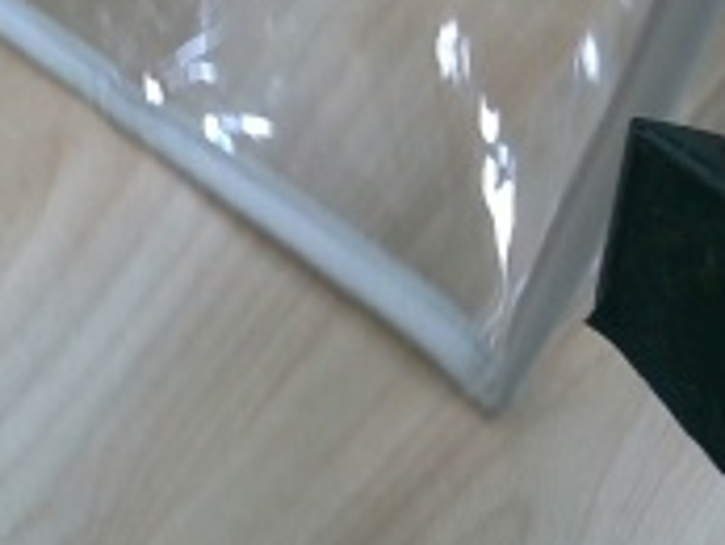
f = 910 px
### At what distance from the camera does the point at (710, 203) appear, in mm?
approximately 87 millimetres

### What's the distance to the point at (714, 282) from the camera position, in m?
approximately 0.088 metres

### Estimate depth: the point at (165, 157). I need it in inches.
approximately 8.5 inches

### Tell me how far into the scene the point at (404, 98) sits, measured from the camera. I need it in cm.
approximately 22.7 centimetres

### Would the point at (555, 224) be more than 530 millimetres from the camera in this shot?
no

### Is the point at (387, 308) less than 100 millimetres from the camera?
no

